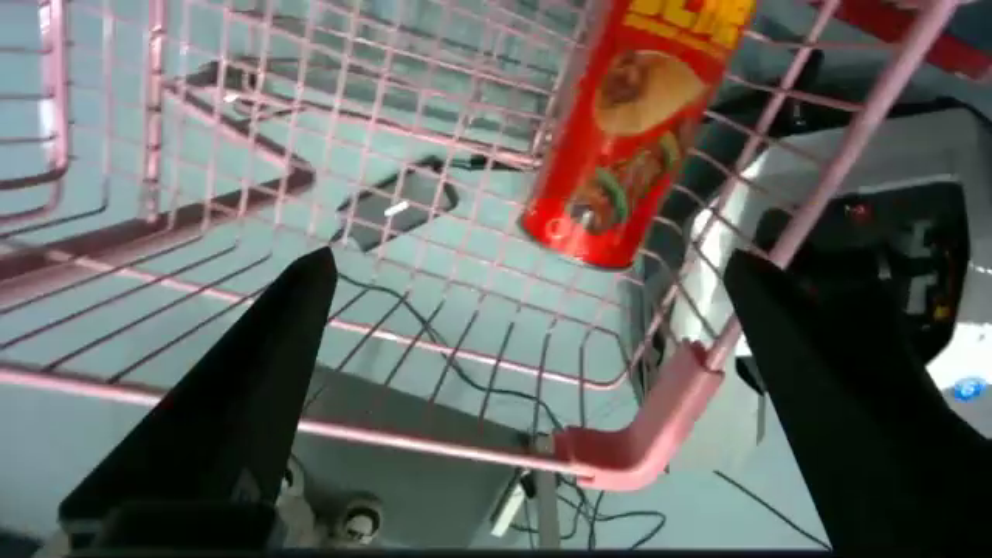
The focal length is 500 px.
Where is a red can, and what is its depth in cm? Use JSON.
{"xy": [667, 44], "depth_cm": 21.2}
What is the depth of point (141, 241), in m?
0.341
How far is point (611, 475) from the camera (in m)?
0.252
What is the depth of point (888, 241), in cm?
76.7
